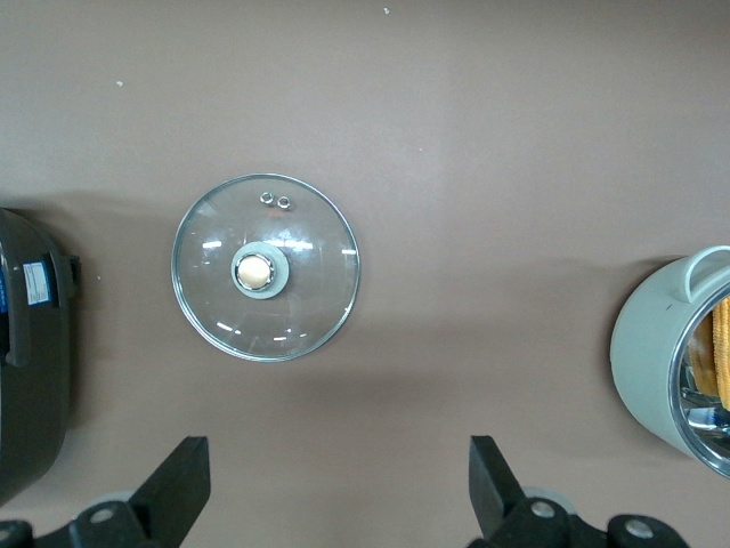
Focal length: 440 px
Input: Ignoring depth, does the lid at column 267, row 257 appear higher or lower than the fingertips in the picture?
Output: higher
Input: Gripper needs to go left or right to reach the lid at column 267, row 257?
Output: left
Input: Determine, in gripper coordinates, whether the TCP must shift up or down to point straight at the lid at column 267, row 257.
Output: up
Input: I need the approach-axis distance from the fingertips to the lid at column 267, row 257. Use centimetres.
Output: 35 cm
